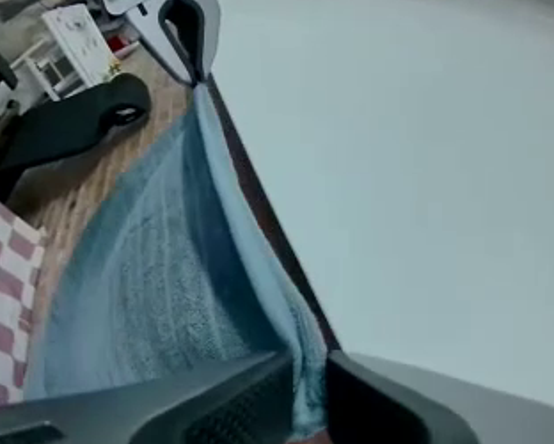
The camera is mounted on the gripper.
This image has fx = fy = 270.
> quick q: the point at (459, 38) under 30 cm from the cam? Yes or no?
No.
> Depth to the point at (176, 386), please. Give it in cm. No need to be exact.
8
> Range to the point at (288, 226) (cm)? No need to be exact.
29
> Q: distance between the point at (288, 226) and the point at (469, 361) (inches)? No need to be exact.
8
